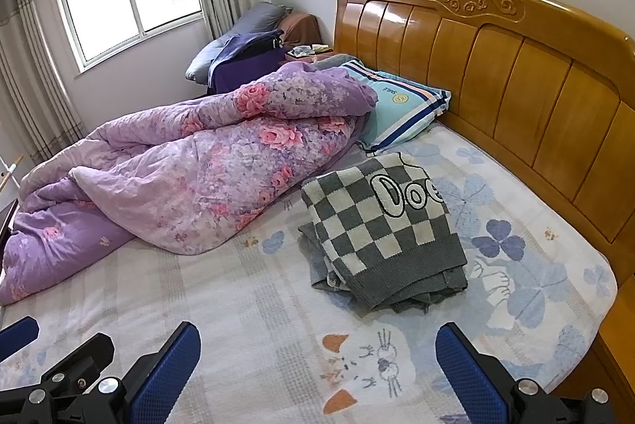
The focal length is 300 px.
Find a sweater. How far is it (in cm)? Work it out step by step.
Location: (387, 238)
Edge pixels: (355, 165), (402, 303)
Apparent size = √((402 − 355)² + (303 − 165)²) = 146 px
True size ≈ 31.0 cm
Depth = focal length × true size ÷ apparent size = 300 × 31.0 ÷ 146 = 63.7 cm
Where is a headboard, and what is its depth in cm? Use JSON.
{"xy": [530, 70], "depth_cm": 56.3}
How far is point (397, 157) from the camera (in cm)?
63.9
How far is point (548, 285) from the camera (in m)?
0.54
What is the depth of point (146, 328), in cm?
61.9
